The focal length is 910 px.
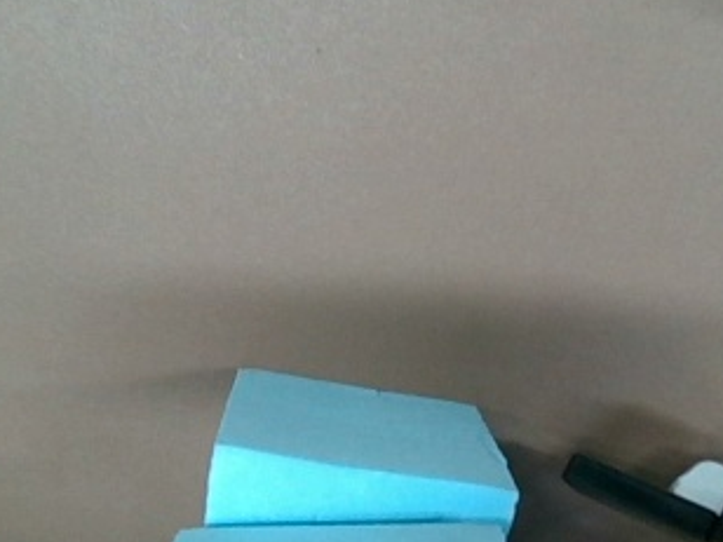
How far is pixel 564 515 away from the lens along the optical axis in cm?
24.1

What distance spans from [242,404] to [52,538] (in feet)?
0.254

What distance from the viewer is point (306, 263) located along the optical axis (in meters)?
0.227

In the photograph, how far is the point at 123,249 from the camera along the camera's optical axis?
0.738ft

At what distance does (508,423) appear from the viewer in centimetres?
23.6

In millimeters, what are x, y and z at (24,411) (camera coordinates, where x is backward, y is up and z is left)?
(-231, -36, 85)

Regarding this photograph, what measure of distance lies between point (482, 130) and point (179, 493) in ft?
0.396

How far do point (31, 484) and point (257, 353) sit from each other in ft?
0.225

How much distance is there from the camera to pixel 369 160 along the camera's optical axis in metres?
0.224

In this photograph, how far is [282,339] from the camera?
0.230 metres

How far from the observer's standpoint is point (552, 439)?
237 millimetres

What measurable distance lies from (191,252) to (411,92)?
0.216ft

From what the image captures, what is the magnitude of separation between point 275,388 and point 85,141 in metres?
0.074

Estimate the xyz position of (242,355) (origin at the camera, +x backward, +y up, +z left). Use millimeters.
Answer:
(-230, -22, 30)

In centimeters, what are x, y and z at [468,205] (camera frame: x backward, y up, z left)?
(-22.6, 1.6, -2.6)

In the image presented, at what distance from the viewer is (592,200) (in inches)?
8.94

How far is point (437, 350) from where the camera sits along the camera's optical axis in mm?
232

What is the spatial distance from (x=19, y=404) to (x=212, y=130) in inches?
3.34
